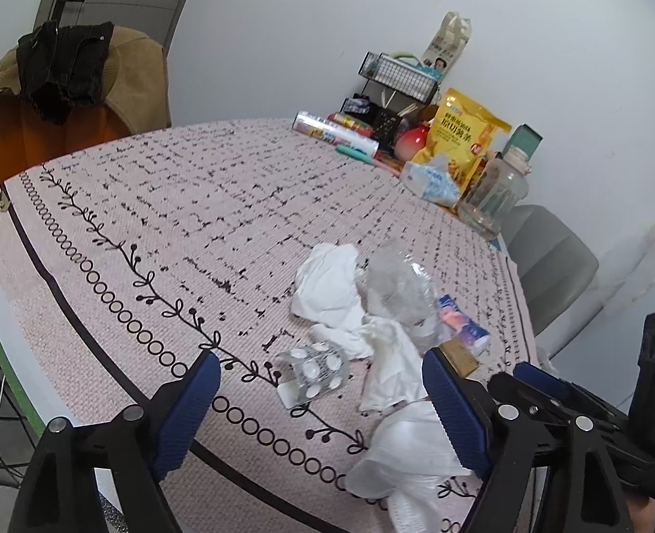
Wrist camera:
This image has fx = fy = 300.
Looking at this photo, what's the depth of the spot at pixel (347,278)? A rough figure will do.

I'd estimate 0.23 m.

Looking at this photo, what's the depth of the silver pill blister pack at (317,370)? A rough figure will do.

I'd estimate 0.17 m.

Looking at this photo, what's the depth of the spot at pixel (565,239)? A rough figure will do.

I'd estimate 0.77 m.

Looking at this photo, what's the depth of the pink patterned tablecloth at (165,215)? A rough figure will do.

I'd estimate 0.25 m.

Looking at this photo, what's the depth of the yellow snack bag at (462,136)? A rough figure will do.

I'd estimate 0.71 m.

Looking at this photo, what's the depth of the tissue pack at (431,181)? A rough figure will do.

I'd estimate 0.60 m.

